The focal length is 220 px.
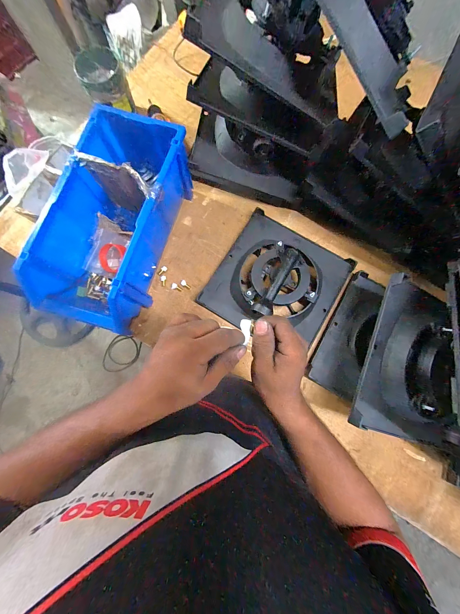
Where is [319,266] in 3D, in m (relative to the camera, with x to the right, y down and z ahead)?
(0.227, -0.102, 0.570)

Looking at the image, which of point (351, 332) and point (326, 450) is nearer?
point (326, 450)

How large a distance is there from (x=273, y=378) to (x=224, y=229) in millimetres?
473

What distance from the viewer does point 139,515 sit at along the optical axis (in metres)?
0.165

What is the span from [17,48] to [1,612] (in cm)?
269.8

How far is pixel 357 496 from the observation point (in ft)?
0.950

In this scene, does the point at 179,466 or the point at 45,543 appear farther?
the point at 179,466

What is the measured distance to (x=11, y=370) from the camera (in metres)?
1.304

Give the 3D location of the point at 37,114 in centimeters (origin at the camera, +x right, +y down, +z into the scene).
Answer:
(-148.6, -148.6, 173.2)

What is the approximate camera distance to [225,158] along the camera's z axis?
0.549m

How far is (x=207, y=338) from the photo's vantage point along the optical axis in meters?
0.232

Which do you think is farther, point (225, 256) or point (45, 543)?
point (225, 256)

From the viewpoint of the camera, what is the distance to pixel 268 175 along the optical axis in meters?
0.549

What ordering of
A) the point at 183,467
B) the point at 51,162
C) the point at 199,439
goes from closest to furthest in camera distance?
the point at 183,467
the point at 199,439
the point at 51,162

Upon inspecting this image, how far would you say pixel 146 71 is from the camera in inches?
28.03

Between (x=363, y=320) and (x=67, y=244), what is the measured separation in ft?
2.310

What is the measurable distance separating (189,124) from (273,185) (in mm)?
360

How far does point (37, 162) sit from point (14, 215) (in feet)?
0.609

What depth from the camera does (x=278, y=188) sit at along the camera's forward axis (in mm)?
571

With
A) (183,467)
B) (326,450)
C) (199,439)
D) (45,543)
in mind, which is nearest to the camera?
(45,543)

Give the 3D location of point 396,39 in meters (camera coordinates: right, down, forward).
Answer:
(0.261, -0.418, 0.351)

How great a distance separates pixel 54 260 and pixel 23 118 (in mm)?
1350

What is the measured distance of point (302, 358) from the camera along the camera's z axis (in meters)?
0.261
